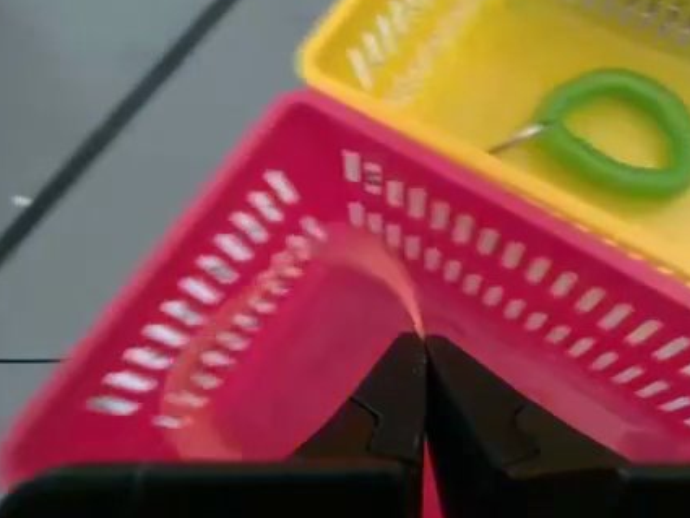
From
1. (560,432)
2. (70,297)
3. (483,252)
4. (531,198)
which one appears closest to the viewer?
(560,432)

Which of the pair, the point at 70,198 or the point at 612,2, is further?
the point at 70,198

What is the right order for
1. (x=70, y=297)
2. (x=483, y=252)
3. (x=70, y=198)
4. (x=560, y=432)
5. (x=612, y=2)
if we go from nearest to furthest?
(x=560, y=432) < (x=483, y=252) < (x=612, y=2) < (x=70, y=297) < (x=70, y=198)

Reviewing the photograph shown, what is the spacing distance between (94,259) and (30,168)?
0.358m

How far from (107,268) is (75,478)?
4.607ft

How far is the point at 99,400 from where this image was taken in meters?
0.133

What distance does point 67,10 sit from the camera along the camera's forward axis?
1636mm

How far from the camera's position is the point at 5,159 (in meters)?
1.485

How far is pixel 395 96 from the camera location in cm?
18.2

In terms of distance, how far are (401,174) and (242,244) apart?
4.9cm

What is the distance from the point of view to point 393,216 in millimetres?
157

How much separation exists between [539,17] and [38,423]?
0.226 m

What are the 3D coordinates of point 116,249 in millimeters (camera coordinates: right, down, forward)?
(-567, -23, 1339)

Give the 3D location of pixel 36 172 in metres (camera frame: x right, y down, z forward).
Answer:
(-0.823, -0.230, 1.454)

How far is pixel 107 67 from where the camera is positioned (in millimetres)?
1539

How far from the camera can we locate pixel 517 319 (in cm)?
16.1

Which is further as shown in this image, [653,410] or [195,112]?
[195,112]

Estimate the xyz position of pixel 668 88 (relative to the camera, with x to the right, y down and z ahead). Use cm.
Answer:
(12.1, -6.4, 19.0)

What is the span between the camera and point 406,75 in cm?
18.3

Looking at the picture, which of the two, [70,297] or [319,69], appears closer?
[319,69]

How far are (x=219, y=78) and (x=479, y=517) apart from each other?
1.527 meters

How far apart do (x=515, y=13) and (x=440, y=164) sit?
0.130m

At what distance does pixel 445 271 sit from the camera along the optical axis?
165 mm
